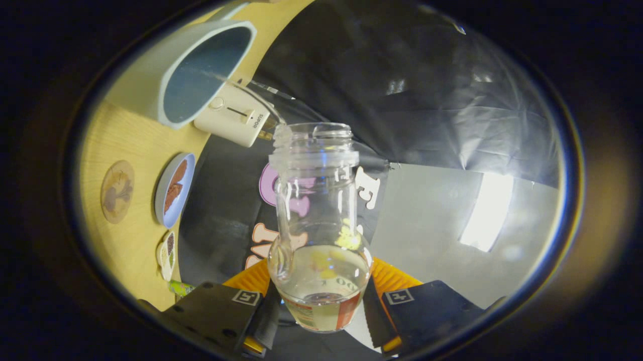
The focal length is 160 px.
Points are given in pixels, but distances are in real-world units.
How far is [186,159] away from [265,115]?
0.713 ft

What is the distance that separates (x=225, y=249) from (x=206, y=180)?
36.8cm

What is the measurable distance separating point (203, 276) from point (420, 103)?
1387mm

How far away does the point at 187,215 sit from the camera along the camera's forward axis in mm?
513

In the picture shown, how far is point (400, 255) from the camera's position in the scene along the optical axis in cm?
139.6

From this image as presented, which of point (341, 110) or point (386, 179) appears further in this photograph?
point (386, 179)

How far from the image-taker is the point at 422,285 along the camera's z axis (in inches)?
2.61

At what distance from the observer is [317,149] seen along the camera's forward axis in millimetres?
73

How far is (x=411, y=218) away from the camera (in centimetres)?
144.0

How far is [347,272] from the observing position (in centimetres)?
7.8

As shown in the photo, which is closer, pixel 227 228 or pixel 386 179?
pixel 227 228

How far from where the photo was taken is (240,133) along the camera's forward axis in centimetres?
29.3

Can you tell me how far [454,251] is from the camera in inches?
46.27

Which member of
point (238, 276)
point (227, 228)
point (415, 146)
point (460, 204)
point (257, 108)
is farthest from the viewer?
point (460, 204)

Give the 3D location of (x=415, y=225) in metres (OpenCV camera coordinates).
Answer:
(0.869, 0.436, 1.406)

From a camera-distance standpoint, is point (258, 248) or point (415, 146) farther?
point (415, 146)

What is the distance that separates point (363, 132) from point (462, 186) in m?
1.21

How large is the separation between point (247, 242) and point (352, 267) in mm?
761

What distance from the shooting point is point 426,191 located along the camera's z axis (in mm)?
1418

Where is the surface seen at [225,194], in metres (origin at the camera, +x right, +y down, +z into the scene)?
(-0.451, 0.040, 0.639)

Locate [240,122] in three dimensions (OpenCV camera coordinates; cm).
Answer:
(-17.6, -15.1, 28.2)

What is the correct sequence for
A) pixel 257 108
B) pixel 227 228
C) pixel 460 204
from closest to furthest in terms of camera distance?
pixel 257 108, pixel 227 228, pixel 460 204

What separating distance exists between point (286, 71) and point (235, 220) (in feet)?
2.74
